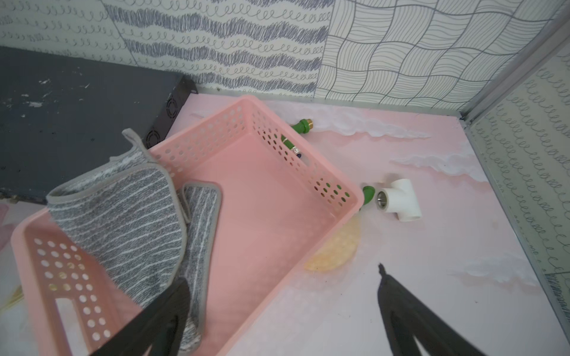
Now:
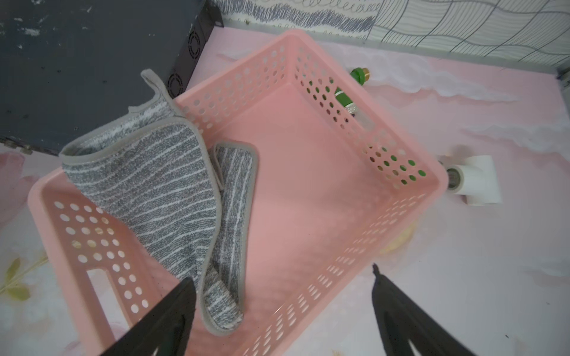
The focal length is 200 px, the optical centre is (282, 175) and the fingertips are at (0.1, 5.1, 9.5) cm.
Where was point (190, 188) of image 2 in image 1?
[159, 222]
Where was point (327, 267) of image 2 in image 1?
[282, 286]
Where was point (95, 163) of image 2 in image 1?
[76, 202]
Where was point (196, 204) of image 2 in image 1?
[164, 236]
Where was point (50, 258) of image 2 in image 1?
[24, 290]
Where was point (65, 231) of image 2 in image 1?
[40, 263]
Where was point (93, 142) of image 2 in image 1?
[77, 186]
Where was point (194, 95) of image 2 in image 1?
[165, 146]
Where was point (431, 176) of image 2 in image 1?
[352, 195]
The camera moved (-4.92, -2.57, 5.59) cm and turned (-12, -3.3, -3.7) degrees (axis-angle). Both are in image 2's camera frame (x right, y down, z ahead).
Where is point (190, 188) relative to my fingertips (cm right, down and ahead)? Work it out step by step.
In image 1: (159, 222)
Lens distortion: small, but non-square pixels can throw off triangulation
Estimated depth ~ 23.8 cm
Right of the camera ~ -10.9 cm
Down from the camera ~ 1.4 cm
Offset = (right, down, depth) - fingertips = (-10.9, 1.4, 23.8) - (0.1, 5.1, 9.5) = (-11.0, -3.7, 14.3) cm
Would closing now pinch that exact spot? no
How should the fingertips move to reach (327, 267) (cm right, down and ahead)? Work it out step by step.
In image 1: (282, 286)
Lens distortion: small
Corrected for the turn = (282, 286) rotated by (12, 3.3, 3.7) degrees = (288, 236)
Shift in x = 288 - 327 = -39 px
Pixels from centre = 288 - 282 = 6 px
Depth = (focal length * move right - pixels from centre * move ahead) / shift = (200 * (-4.92) - 6 * 5.59) / (-39) = (-984 - 33.54) / (-39) = -1017.54 / (-39) = 26.1 cm
Right of the camera ~ 5.9 cm
Down from the camera ~ 11.2 cm
Offset = (right, down, depth) - fingertips = (5.9, 11.2, 26.1) - (0.1, 5.1, 9.5) = (5.8, 6.1, 16.6) cm
Would closing now pinch that exact spot? no
